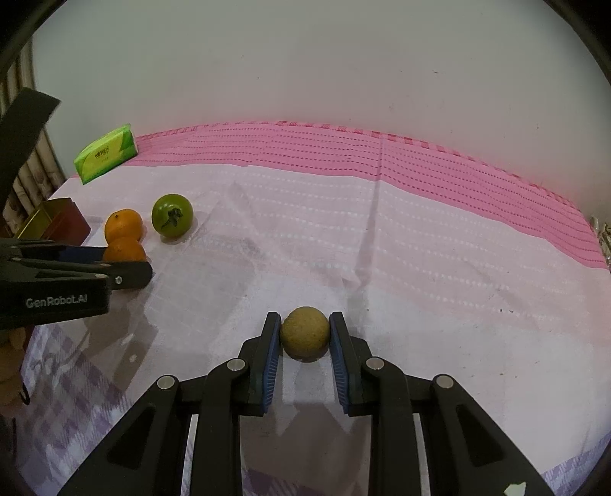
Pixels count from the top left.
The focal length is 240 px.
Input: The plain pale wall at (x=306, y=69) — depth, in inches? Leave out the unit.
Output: 10.6
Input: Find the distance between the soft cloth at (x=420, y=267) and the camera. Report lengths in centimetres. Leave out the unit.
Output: 15.1
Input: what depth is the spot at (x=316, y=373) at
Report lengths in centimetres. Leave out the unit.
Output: 11.1
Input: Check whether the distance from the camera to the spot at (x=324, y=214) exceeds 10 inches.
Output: no
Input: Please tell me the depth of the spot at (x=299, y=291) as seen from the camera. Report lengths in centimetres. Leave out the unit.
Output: 14.3
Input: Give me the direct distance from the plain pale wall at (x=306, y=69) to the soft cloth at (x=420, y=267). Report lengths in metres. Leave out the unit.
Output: 0.325
